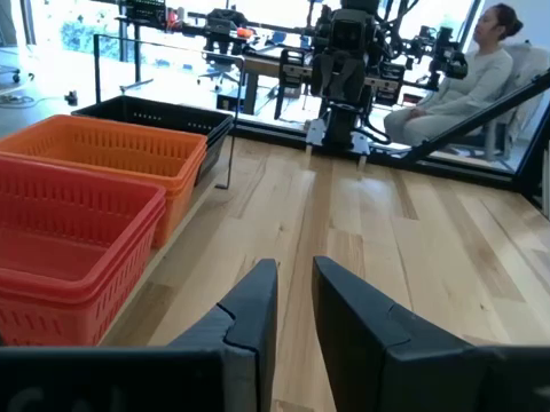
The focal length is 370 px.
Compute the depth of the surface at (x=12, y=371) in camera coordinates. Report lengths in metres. 0.034 m
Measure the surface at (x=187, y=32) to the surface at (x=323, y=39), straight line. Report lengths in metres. 3.284 m
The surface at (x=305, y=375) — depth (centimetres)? 30.1 cm
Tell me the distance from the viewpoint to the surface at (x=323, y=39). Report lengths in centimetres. 55.0 cm
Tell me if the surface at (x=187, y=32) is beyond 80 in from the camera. Yes
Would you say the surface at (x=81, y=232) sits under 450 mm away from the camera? Yes
